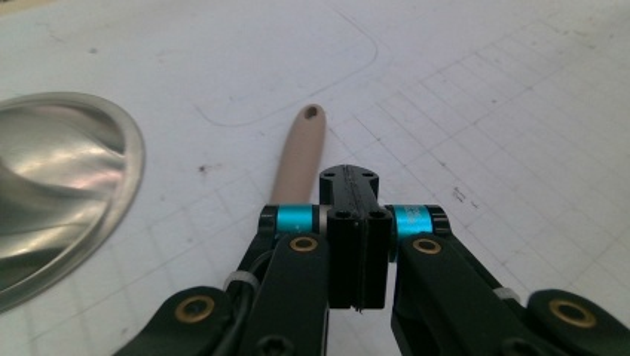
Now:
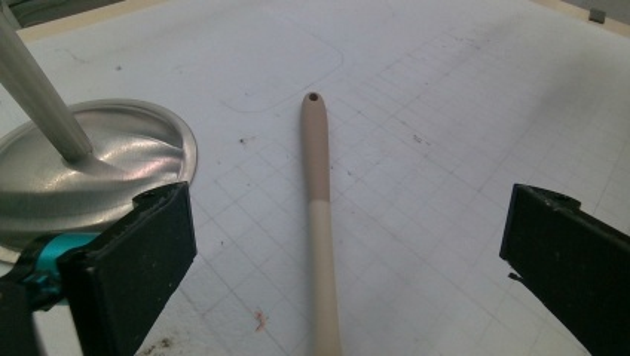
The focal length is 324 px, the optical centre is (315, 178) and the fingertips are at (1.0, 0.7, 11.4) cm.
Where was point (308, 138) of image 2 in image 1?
[286, 179]
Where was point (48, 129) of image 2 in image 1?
out of view
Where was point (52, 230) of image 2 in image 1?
out of view
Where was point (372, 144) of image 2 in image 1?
[385, 196]
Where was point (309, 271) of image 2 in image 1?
out of view
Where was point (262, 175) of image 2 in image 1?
[212, 227]
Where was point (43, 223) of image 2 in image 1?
out of view
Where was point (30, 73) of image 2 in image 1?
out of view
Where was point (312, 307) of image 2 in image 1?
out of view
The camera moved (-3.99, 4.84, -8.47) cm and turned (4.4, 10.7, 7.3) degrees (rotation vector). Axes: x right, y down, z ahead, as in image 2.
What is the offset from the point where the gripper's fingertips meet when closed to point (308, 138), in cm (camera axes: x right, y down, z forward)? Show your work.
Match in image 1: (286, 179)
Lens distortion: small
Without the rotation = (286, 179) rotated by (-4.4, -10.7, -7.3) degrees = (225, 212)
Disparity in x = 225 - 308 = -83 px
Pixels from centre = 225 - 315 = -90 px
Depth = (focal length · move right - pixels from centre · move ahead) / disparity = (324 · (-3.99) - (-90) · (-8.47)) / (-83) = (-1292.76 - 762.3) / (-83) = -2055.06 / (-83) = 24.8 cm
Right of the camera = (x - centre x) · depth / focal length = (308 - 315) · 24.8 / 324 = -0.5 cm
Down from the camera = (y - centre y) · depth / focal length = (138 - 178) · 24.8 / 324 = -3.1 cm
Offset = (right, down, depth) - fingertips = (-0.5, -3.1, 24.8) - (1.0, 0.7, 11.4) = (-1.5, -3.8, 13.4) cm
Between the fingers? no
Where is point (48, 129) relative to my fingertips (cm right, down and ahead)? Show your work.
Match in image 1: out of view, so can't triangulate
Depth by eye ≈ 19.3 cm
Right of the camera ≈ -16.1 cm
Down from the camera ≈ -2.9 cm
Offset = (right, down, depth) - fingertips = (-16.1, -2.9, 19.3) - (1.0, 0.7, 11.4) = (-17.1, -3.6, 7.9) cm
Between the fingers? no
